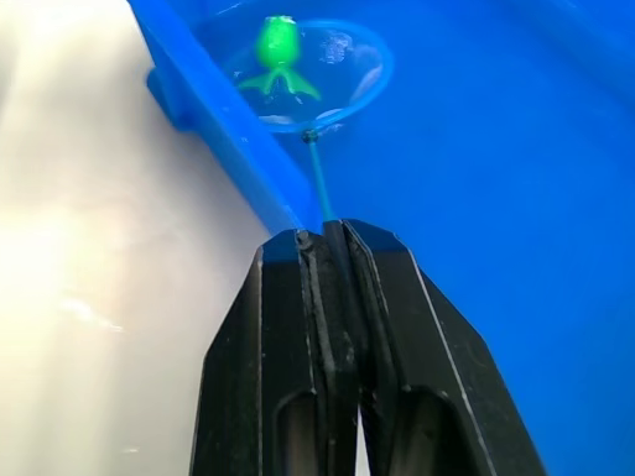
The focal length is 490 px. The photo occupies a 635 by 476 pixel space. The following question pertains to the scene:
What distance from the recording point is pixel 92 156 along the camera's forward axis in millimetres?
234

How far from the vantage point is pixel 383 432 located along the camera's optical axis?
62mm

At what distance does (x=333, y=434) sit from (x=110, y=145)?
0.709 feet

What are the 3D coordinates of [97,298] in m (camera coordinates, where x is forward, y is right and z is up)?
(0.201, -0.093, -0.026)

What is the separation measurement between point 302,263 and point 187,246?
0.145 meters

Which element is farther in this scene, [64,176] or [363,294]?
[64,176]

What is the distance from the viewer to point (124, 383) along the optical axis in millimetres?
185

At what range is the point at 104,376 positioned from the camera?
0.186 m

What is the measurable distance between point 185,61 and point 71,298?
117 millimetres

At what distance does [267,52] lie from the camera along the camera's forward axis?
202 mm

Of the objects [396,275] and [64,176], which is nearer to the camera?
[396,275]

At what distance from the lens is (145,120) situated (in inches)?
9.47

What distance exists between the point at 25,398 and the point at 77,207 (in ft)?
0.283

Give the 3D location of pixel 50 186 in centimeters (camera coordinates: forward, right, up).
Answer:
(22.8, -13.0, 2.5)

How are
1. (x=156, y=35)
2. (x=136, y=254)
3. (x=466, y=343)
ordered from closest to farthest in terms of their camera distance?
(x=466, y=343) < (x=156, y=35) < (x=136, y=254)

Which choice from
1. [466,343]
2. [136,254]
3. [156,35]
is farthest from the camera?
[136,254]

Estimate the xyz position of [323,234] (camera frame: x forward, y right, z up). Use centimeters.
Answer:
(8.4, 0.1, 0.1)

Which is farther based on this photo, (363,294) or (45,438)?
(45,438)

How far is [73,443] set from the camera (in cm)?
17.6

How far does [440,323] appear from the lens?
64 millimetres

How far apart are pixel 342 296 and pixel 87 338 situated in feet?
0.525

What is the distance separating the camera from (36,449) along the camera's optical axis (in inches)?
6.89

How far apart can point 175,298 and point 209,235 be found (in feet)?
0.101
